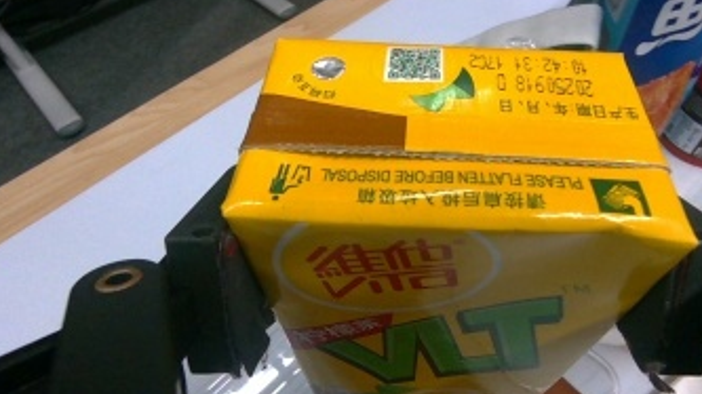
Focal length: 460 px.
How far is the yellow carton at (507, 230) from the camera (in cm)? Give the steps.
Actual size ≈ 6.7 cm
Opposite edges: (226, 218), (693, 238)
Size in pixels = √((693 − 226)² + (238 − 218)²) = 467 px
Depth = focal length × actual size ÷ size in pixels = 460 × 6.7 ÷ 467 = 6.6 cm
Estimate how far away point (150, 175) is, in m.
0.349
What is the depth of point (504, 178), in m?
0.068
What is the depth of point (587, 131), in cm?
7.4
